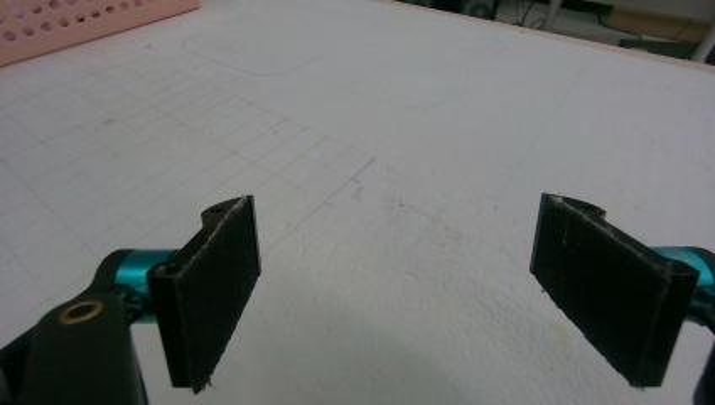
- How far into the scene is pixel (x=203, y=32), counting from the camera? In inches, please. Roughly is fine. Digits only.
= 15
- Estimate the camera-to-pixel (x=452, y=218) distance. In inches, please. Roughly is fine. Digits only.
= 8
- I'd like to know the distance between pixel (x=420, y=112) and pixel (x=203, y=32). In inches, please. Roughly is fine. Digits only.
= 11
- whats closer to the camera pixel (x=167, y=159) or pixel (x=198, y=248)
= pixel (x=198, y=248)
